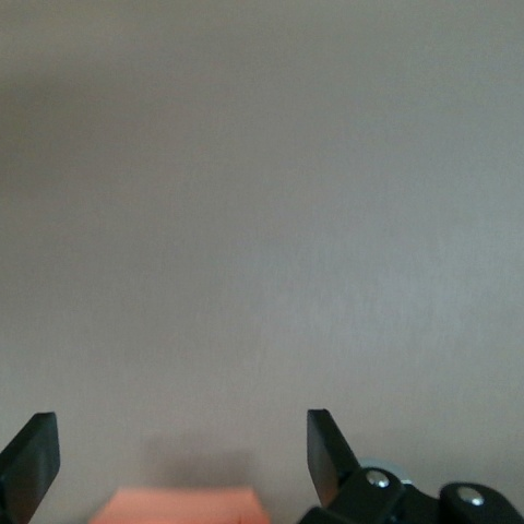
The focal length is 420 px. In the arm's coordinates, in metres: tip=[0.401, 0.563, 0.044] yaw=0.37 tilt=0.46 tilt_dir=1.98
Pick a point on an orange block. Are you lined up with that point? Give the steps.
Orange block: pixel (227, 504)
Spot straight below the gripper: (192, 416)
Error right in the image ≈ 0.017 m
Error up in the image ≈ -0.040 m
Image right, in the arm's axes = (cos(yaw), sin(yaw)) = (cos(0.37), sin(0.37)) = (0.932, 0.362)
Image up, in the arm's axes = (-sin(yaw), cos(yaw)) = (-0.362, 0.932)
Move = error right · image right + error up · image up = 0.017 · (0.932, 0.362) + (-0.040) · (-0.362, 0.932) = (0.030, -0.031) m
Target = tip + move = (0.401, 0.563) + (0.030, -0.031) = (0.431, 0.532) m
Length of the move = √(0.030² + (-0.031)²) = 0.043 m
Lined up (within 0.02 m)? 0.043 ≥ 0.02, so no
